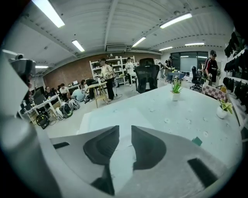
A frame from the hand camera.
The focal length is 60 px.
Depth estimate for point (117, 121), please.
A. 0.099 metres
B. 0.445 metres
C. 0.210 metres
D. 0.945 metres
C.
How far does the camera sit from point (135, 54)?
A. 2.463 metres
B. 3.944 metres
B.
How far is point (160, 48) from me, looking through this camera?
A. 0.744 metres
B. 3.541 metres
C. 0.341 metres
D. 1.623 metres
B.
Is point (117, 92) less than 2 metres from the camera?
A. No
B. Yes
A.
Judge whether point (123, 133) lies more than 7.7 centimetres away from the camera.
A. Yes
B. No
A.
